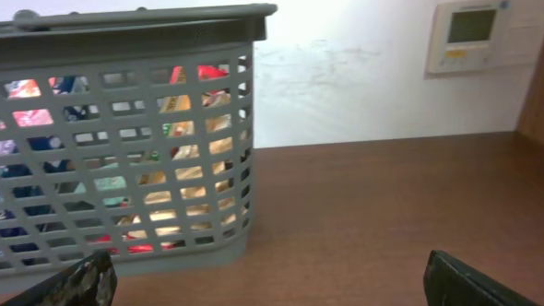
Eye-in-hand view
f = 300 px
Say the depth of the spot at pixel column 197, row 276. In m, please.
0.349
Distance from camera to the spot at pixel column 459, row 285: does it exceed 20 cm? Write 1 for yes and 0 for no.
0
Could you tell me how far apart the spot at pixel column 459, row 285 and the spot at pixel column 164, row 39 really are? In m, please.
0.215
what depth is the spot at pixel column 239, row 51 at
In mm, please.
240
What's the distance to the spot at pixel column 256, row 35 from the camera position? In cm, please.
23.8
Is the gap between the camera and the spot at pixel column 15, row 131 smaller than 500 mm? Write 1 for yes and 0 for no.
1
